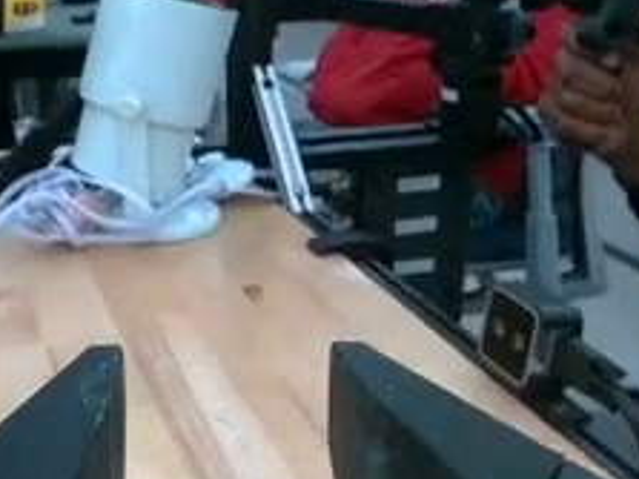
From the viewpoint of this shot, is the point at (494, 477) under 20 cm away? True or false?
True.
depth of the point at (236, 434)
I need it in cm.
46.3
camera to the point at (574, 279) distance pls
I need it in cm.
178.4
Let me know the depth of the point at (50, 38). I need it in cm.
132.3
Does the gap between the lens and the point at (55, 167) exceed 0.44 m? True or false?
True.
